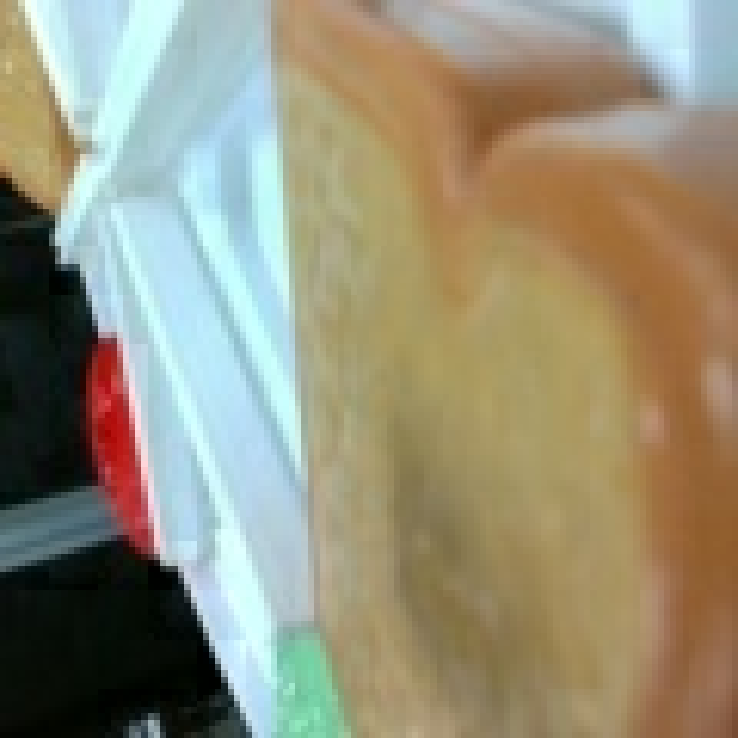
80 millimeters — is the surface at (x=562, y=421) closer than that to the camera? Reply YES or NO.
YES
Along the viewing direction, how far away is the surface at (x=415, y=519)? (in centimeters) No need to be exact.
6
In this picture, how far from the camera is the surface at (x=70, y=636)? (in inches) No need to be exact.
30
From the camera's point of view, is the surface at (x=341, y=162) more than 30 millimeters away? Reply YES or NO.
YES
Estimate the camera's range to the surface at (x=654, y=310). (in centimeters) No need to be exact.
3
